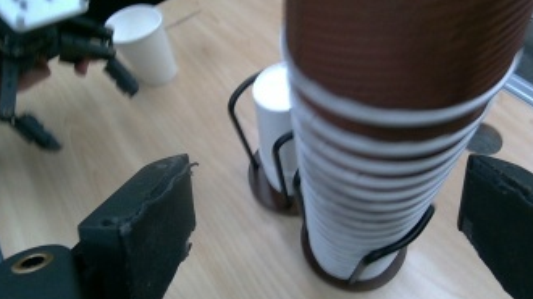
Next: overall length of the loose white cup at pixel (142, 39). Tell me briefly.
That's around 110mm.
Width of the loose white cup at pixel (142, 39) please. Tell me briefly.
About 63mm.
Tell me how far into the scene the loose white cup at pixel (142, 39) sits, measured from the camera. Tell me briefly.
Depth: 457mm.
